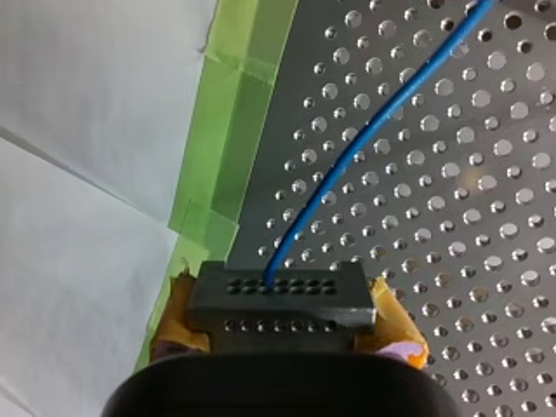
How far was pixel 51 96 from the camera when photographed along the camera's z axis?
0.394 m

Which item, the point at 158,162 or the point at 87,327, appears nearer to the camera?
the point at 158,162

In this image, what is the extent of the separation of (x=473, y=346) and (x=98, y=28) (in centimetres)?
31.9

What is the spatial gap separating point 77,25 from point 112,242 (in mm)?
156

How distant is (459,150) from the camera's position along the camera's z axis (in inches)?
11.31

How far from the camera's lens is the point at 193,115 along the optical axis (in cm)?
34.4

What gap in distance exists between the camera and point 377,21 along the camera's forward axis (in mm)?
291

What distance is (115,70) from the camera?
363 mm

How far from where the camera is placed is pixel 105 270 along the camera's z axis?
0.404 m

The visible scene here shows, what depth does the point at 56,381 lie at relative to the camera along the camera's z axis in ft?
1.485

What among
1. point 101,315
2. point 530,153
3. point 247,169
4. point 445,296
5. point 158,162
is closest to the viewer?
point 530,153

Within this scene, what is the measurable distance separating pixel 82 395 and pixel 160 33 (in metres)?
0.302

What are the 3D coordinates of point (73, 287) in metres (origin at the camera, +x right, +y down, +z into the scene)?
(-0.166, 0.064, 0.423)

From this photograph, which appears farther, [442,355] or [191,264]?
[191,264]

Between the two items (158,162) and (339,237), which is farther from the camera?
(158,162)

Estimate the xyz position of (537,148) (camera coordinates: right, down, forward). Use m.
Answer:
(0.134, -0.031, 0.273)

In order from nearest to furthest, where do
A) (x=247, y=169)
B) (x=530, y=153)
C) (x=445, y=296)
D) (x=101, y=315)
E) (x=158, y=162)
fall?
(x=530, y=153), (x=445, y=296), (x=247, y=169), (x=158, y=162), (x=101, y=315)

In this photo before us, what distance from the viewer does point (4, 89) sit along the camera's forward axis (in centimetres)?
41.6

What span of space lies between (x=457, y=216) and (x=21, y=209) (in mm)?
338

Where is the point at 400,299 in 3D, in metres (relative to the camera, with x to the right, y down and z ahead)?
(0.074, 0.055, 0.317)

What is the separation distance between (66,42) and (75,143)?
0.233 feet

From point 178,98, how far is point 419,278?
192 millimetres

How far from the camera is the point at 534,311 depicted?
28.8 cm
